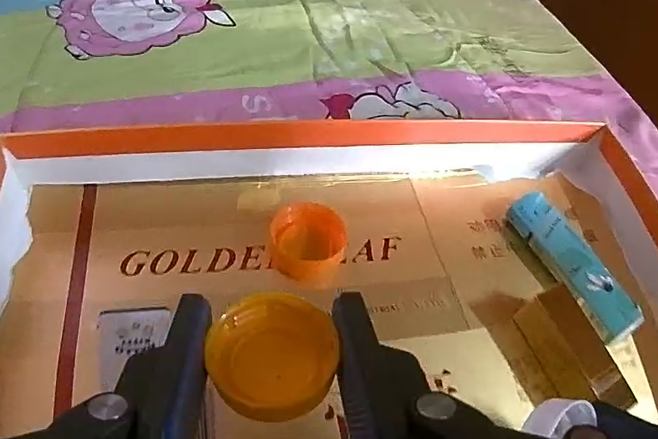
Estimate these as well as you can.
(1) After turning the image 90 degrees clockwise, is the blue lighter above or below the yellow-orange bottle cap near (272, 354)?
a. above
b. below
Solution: b
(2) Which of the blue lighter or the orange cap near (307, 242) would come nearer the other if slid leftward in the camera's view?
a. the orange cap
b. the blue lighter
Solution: b
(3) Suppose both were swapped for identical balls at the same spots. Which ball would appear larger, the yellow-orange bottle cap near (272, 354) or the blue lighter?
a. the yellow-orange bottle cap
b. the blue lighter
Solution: a
